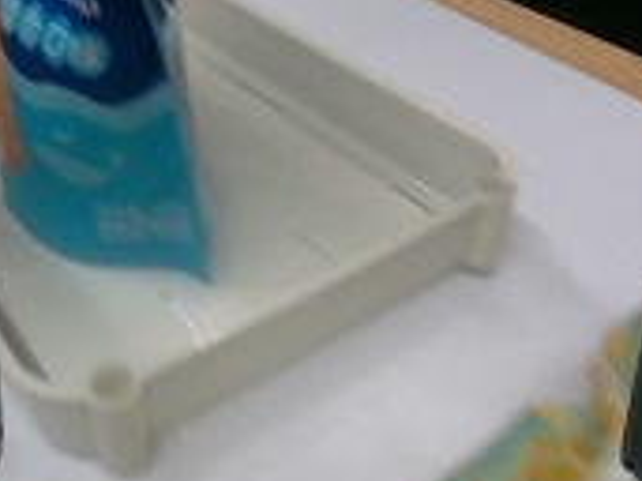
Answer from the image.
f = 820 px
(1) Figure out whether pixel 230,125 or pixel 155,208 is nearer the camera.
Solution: pixel 155,208
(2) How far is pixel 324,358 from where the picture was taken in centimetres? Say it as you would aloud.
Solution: twenty-nine centimetres
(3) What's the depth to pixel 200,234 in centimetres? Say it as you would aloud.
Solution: thirty-one centimetres
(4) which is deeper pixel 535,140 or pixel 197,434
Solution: pixel 535,140
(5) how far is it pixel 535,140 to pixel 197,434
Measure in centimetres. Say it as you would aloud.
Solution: twenty-four centimetres
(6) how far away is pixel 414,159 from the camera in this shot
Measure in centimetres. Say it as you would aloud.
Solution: thirty-seven centimetres
